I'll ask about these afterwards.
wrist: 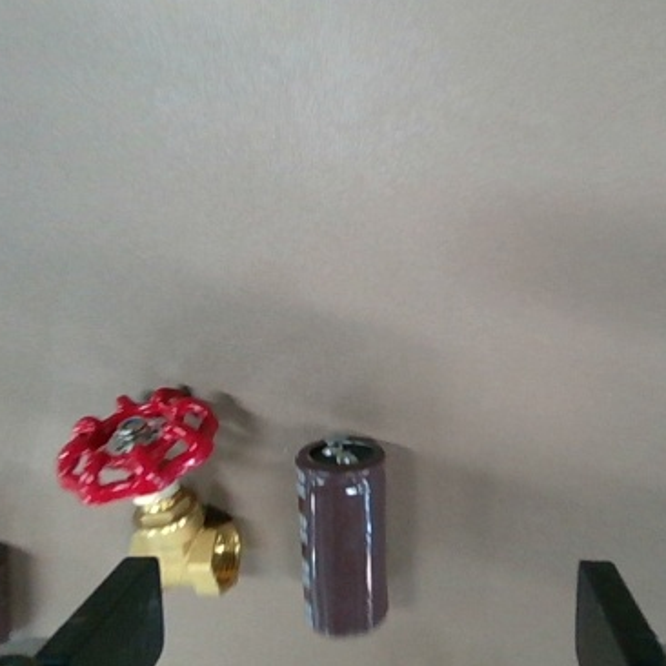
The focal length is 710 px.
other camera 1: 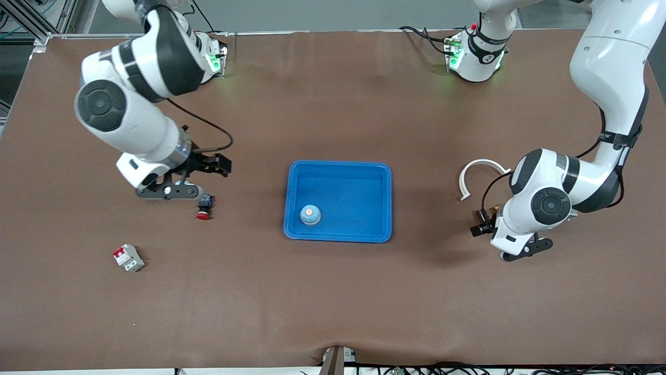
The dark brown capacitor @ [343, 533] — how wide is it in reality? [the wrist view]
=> approx. 2.8 centimeters
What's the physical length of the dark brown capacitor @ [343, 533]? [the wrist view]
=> approx. 6.7 centimeters
